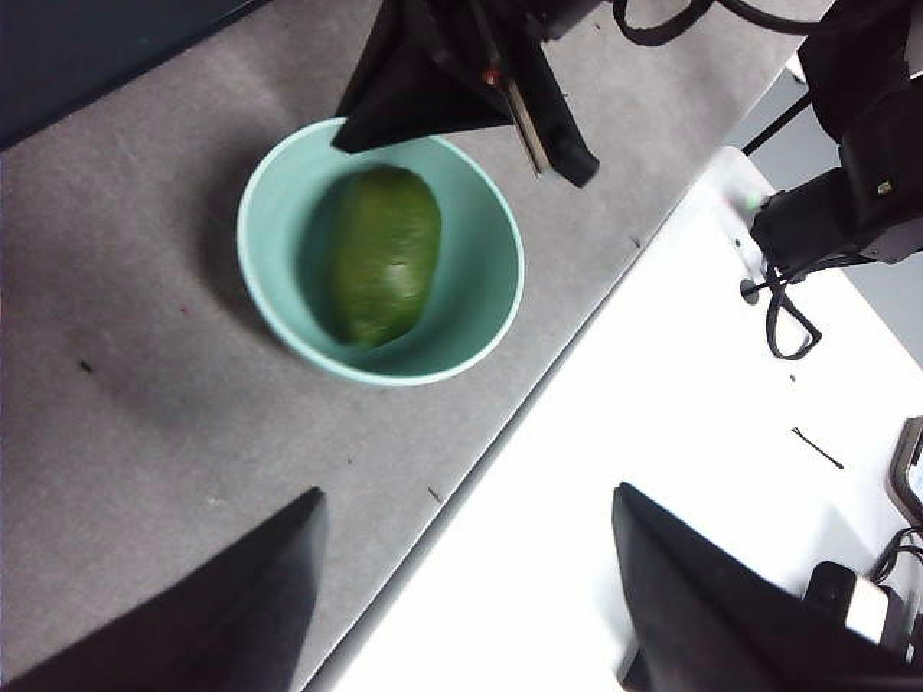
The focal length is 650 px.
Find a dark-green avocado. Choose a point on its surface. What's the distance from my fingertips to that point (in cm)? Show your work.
Where the fingertips would meet: pixel (477, 504), depth: about 12.3 cm
Dark-green avocado: pixel (377, 257), depth: about 28.2 cm
Forward = object depth - fingertip depth = 28.2 - 12.3 = 15.9 cm
Right of the fingertips: about -4.2 cm
Down from the fingertips: about -6.8 cm
Straight-line distance = sqrt(forward^2 + right^2 + down^2) = sqrt(15.9^2 + (-4.2)^2 + (-6.8)^2) = 17.8 cm
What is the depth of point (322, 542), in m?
0.119
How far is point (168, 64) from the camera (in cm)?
30.5
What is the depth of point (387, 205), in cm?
28.6
